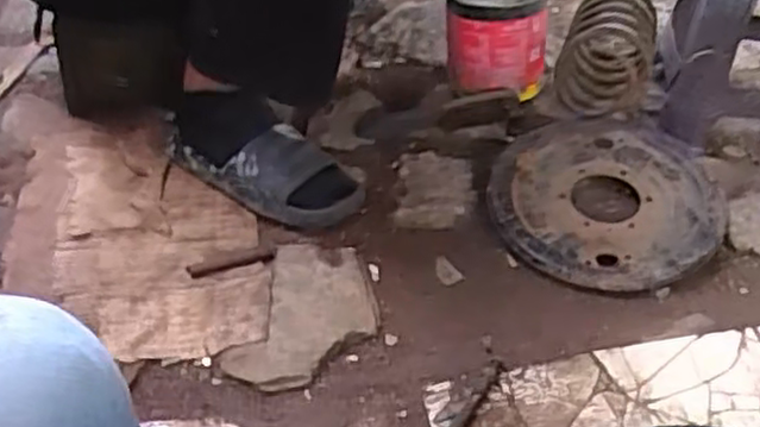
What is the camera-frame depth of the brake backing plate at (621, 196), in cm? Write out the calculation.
Opposite edges: (486, 201), (725, 201)
Actual span across the view ≈ 31.9 cm
Span in pixels = 725 - 486 = 239 px
Focal length ≈ 850 px
Distance from the camera = focal length × actual span / span in pixels = 850 × 31.9 / 239 = 113.5 cm
